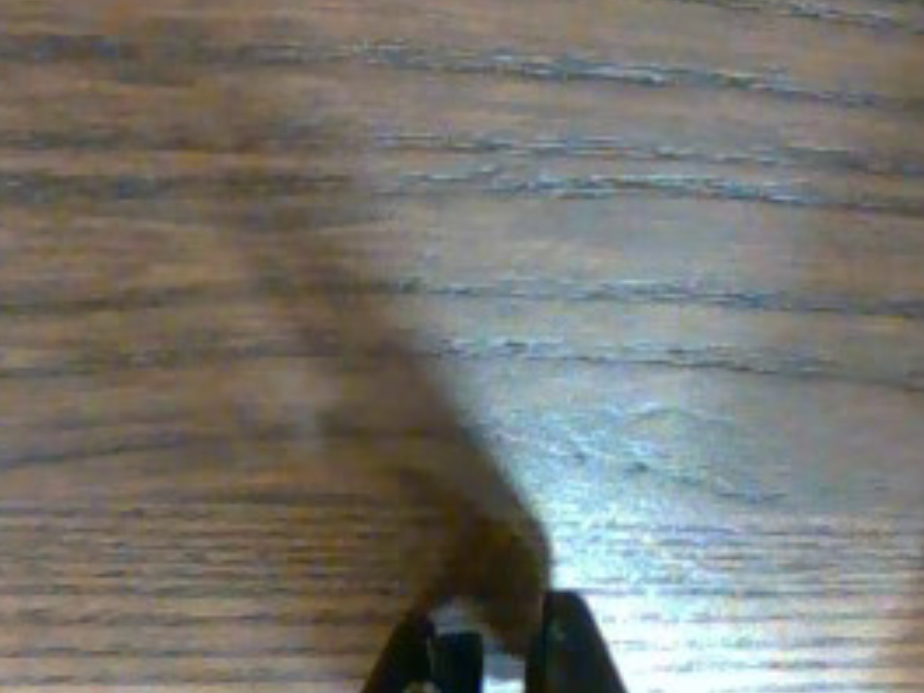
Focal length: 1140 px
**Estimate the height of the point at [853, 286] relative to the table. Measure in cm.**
Relative to the table, the height of the point at [853, 286] is 0.0 centimetres.

